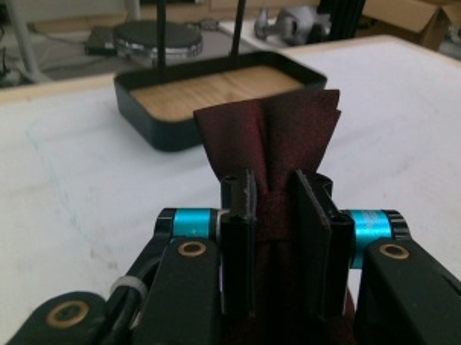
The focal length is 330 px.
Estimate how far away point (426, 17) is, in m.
1.653
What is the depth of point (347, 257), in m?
0.079
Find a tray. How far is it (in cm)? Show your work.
Position in the image: (162, 93)
Edges: (124, 115), (324, 84)
Size in the image = √((324 − 124)² + (115 − 84)²) = 202 px
Real size ≈ 19.5 cm
Depth = focal length × real size ÷ size in the image = 330 × 19.5 ÷ 202 = 31.9 cm
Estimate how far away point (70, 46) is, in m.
2.035
